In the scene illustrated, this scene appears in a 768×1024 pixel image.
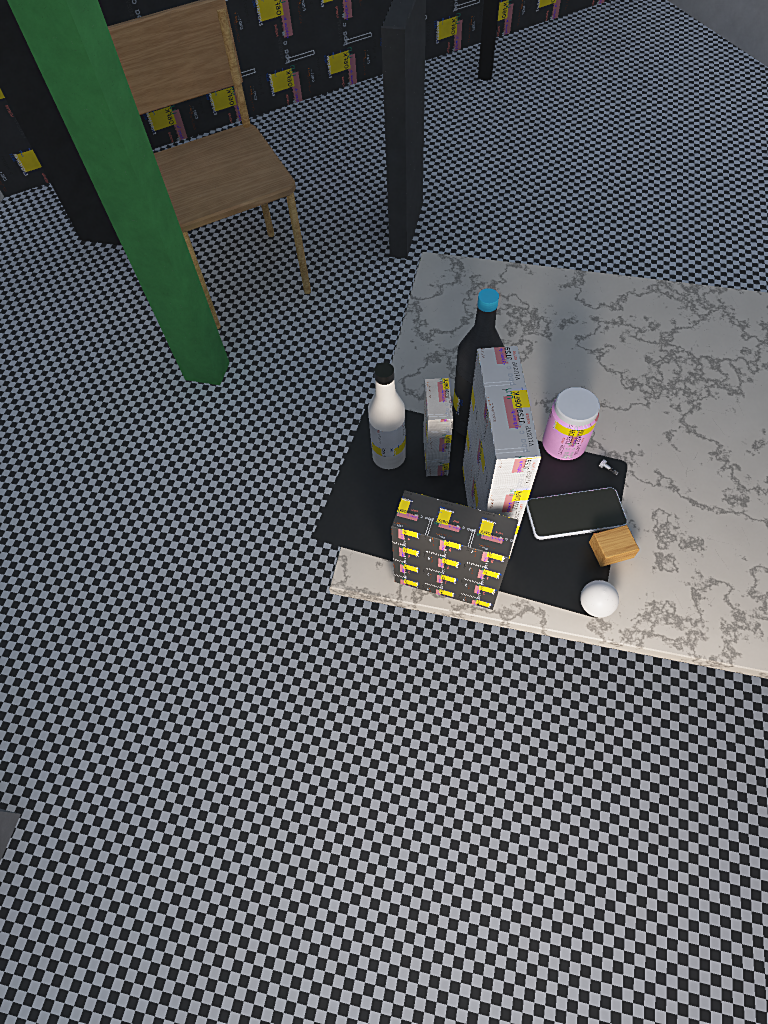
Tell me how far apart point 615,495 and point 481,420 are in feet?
1.15

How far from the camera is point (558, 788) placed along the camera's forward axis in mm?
1675

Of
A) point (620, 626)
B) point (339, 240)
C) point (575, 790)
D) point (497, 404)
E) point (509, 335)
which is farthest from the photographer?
point (339, 240)

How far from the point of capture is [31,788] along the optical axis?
1.72 meters

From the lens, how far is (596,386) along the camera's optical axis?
1.24m

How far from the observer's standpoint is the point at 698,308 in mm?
1323

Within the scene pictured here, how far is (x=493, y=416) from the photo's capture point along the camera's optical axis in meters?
0.84

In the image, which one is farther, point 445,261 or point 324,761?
point 324,761

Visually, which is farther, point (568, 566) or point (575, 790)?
point (575, 790)

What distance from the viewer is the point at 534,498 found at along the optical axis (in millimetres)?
1116

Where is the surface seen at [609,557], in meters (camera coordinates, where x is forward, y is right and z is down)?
(1.031, 0.357, 0.072)

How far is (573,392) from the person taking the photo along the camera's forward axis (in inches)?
42.73

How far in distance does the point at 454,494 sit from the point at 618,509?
0.907 feet

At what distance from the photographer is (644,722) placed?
5.720 ft

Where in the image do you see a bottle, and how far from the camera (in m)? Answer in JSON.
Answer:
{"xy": [387, 420], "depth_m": 1.041}

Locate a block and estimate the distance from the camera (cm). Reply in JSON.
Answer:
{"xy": [614, 545], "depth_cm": 104.0}

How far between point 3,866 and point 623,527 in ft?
5.58

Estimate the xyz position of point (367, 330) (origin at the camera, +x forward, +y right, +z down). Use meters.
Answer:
(2.455, -0.062, -0.683)

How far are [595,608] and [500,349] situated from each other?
1.349 feet
